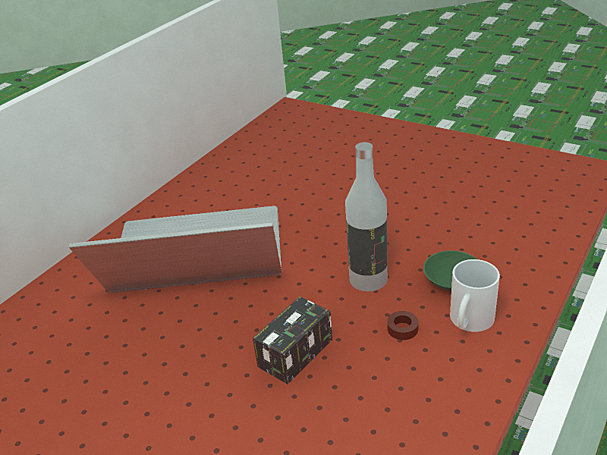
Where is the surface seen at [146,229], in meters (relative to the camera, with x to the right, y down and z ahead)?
(-0.356, 0.004, 1.526)

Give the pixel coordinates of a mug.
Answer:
(474, 300)

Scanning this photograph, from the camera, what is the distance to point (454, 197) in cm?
155.0

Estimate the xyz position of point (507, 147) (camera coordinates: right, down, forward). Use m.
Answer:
(0.519, -0.204, 1.713)

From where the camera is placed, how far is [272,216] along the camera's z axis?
1.527 m

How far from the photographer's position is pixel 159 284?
53.63 inches

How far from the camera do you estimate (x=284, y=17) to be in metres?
4.671

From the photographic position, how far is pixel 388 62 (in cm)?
412.6

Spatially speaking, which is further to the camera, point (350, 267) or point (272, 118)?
point (272, 118)

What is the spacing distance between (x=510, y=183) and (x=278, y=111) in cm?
73.8

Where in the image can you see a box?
(293, 339)

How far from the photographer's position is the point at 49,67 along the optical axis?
452.3 centimetres

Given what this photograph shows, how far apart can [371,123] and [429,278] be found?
28.16 inches

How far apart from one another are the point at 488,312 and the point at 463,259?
0.589ft

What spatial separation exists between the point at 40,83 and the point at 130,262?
11.445 feet

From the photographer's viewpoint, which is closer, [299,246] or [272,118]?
[299,246]

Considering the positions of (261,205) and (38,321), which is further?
(261,205)

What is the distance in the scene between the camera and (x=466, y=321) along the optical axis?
1.184m

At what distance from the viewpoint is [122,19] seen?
446.6 cm
